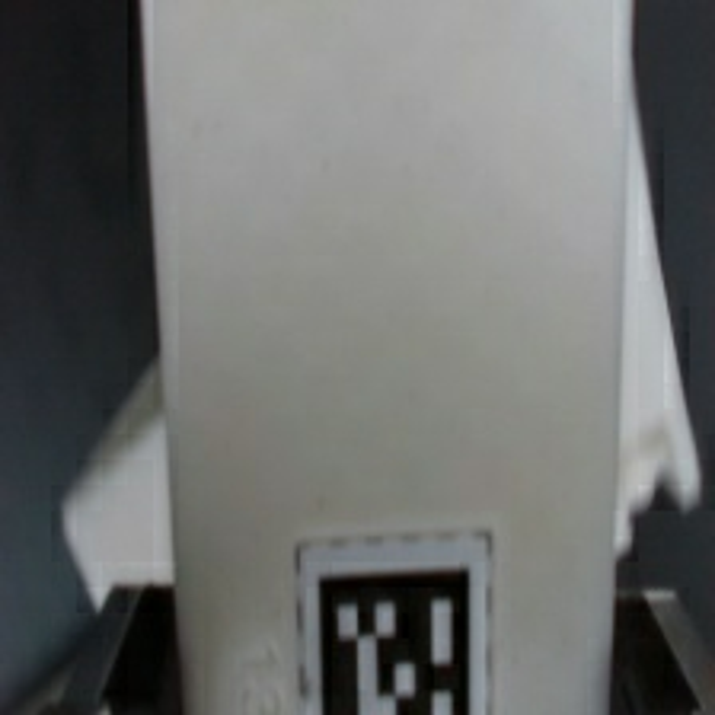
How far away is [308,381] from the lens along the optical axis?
0.228ft

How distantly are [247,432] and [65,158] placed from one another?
7.92 inches

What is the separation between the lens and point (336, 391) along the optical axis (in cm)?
7.0

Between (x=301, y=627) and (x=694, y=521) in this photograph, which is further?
(x=694, y=521)

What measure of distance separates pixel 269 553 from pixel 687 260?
230 mm

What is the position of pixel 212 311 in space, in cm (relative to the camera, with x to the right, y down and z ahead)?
(-2.0, -0.3, 6.8)

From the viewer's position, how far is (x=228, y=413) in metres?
0.070

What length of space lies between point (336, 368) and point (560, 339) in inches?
1.22

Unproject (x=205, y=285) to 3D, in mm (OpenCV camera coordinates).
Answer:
(-21, -5, 68)

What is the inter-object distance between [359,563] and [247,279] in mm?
27

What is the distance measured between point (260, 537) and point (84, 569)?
222mm

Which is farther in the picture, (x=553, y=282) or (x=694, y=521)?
(x=694, y=521)

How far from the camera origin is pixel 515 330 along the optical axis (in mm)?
69

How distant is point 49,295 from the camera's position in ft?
0.771

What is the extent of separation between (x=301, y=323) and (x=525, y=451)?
33 mm

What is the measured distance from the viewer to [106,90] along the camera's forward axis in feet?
0.723

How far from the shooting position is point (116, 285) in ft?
0.767

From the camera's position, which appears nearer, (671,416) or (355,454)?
(355,454)

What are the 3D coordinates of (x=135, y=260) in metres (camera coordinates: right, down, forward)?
(-0.104, -0.024, 0.232)

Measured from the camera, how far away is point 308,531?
0.235ft

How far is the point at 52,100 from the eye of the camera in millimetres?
221
